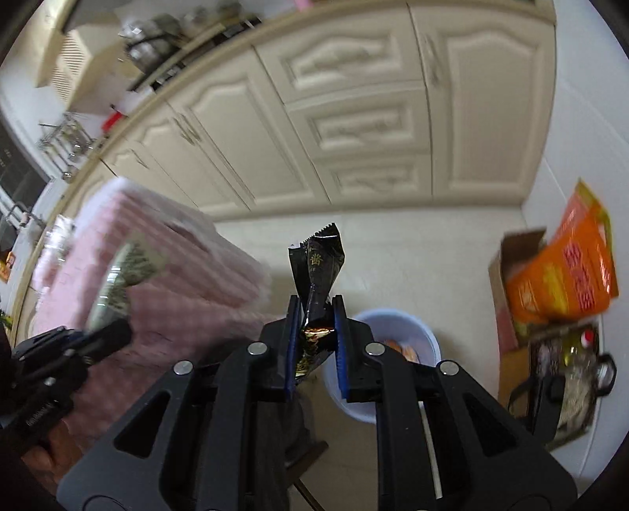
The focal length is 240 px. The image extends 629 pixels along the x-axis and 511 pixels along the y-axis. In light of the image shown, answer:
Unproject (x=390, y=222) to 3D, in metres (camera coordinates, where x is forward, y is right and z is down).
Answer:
(0.936, 0.298, -0.082)

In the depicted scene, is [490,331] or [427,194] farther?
[427,194]

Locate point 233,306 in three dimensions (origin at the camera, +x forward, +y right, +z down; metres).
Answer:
(0.407, -0.148, 0.113)

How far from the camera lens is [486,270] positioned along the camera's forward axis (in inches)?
27.22

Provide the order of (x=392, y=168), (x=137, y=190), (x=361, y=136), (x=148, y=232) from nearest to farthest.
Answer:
(x=148, y=232) < (x=137, y=190) < (x=361, y=136) < (x=392, y=168)

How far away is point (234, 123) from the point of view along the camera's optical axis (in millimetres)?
711

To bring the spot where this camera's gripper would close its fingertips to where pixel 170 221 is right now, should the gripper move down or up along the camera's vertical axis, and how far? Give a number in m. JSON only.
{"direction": "up", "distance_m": 0.070}

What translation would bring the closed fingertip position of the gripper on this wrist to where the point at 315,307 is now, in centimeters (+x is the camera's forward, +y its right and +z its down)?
(-2.0, -0.1, -0.7)

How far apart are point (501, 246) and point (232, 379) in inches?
28.67

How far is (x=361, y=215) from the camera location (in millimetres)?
998

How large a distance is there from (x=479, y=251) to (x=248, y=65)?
3.170 ft

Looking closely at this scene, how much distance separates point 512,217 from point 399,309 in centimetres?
61.3

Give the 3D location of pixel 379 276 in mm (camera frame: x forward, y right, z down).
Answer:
(836, 227, 117)

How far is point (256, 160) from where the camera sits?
0.848 m

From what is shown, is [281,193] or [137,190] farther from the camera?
[281,193]

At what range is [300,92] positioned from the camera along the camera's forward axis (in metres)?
0.584

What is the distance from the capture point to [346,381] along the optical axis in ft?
0.212

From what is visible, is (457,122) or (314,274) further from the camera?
(457,122)

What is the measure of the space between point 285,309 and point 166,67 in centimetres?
108.4

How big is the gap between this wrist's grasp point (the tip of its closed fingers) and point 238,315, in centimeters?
23.4

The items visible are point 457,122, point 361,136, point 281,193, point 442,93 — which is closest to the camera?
point 442,93

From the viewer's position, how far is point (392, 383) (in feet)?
0.193

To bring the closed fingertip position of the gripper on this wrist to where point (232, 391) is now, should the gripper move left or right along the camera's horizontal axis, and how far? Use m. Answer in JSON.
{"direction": "left", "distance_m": 0.024}

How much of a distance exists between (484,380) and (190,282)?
0.803m

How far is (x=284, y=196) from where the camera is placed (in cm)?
100.6

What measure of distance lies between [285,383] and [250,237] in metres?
1.145

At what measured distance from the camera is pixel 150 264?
0.837 ft
